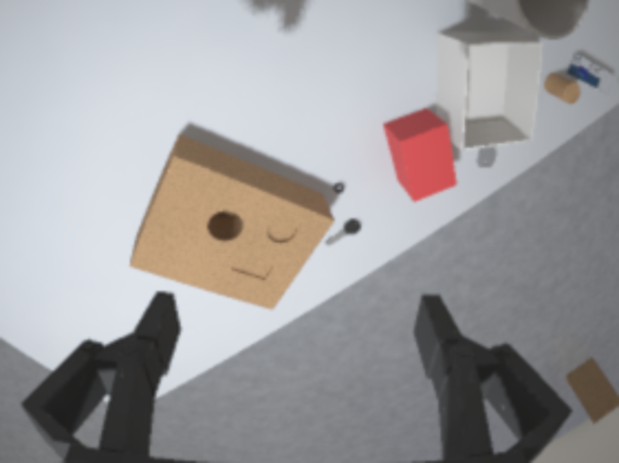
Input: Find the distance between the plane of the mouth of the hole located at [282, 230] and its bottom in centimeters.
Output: 0.5 cm
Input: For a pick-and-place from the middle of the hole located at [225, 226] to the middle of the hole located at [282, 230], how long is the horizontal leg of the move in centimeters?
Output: 4.9 cm
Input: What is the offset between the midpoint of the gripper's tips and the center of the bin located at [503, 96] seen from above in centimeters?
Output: 21.2 cm
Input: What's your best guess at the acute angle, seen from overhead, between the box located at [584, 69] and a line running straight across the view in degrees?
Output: 13°
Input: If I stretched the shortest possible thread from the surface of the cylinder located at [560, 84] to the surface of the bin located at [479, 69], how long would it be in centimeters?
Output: 5.2 cm
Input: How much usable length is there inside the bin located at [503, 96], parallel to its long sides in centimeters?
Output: 9.0 cm
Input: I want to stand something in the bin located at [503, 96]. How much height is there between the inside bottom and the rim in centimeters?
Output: 4.9 cm
